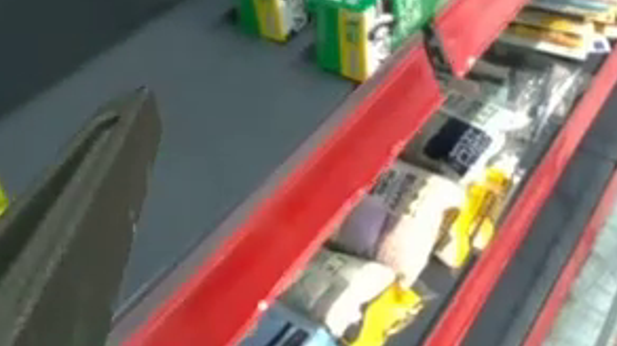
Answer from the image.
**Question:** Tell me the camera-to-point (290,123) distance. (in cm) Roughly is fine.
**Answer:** Roughly 34 centimeters from the viewpoint.

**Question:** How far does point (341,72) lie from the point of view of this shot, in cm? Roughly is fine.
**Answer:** The camera is 36 centimeters from point (341,72).

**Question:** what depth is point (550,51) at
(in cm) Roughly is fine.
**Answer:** Close to 103 centimeters.

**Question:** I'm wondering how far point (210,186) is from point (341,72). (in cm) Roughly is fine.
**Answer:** They're about 10 centimeters apart.

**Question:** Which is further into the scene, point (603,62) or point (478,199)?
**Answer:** Looks like point (603,62).

